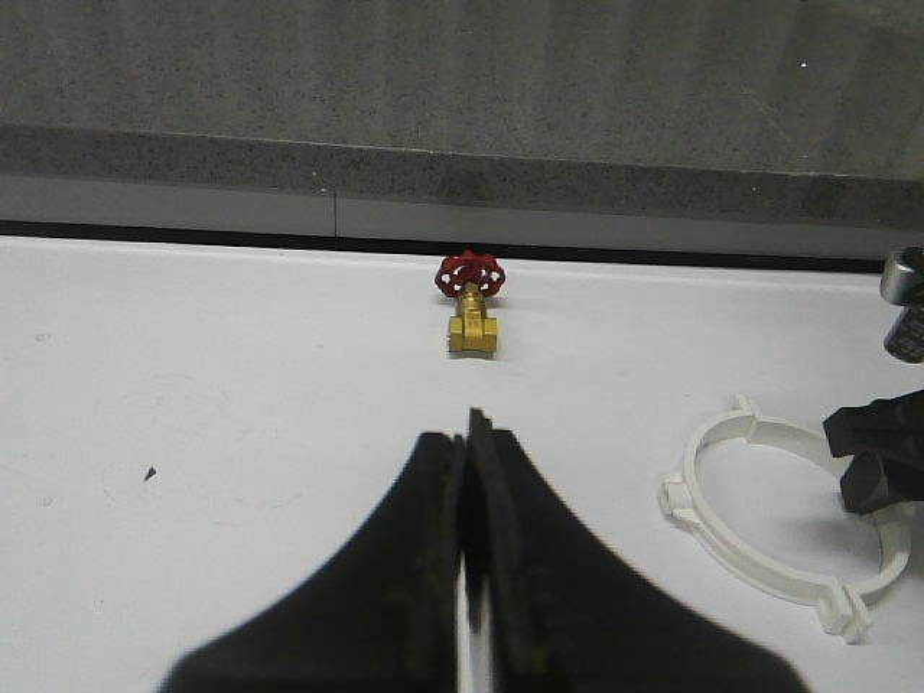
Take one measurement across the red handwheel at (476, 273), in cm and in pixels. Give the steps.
Actual size ≈ 5.0 cm
Edges: (438, 273), (504, 273)
Apparent size = 504 - 438 = 66 px
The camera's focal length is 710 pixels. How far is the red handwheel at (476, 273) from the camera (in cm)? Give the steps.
Depth = focal length × actual size / apparent size = 710 × 5.0 / 66 = 53.8 cm
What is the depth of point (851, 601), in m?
0.361
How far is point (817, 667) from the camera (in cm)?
34.5
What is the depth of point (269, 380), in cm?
46.8
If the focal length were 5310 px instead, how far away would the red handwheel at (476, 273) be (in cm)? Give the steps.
Depth = focal length × actual size / apparent size = 5310 × 5.0 / 66 = 402.3 cm
